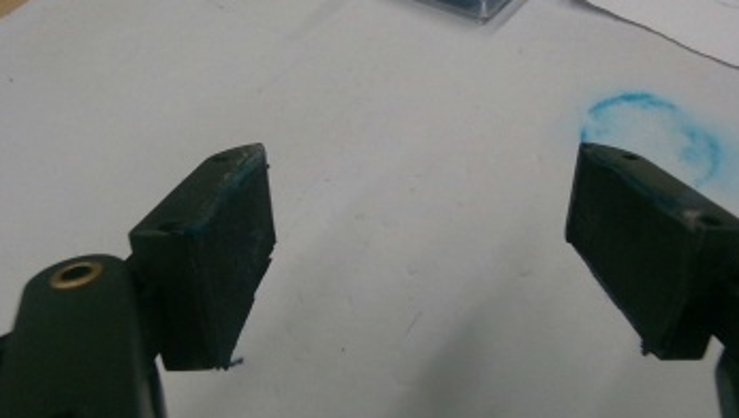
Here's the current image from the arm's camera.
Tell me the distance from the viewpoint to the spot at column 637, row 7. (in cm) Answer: 19.8 centimetres.
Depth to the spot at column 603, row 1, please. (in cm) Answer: 20.4 centimetres.
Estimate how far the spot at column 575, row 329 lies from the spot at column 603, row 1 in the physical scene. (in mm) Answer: 156 millimetres.
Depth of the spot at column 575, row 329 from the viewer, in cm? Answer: 13.3 centimetres.
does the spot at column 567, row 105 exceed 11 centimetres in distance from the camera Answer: Yes.
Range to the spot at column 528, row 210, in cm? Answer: 15.8 centimetres.
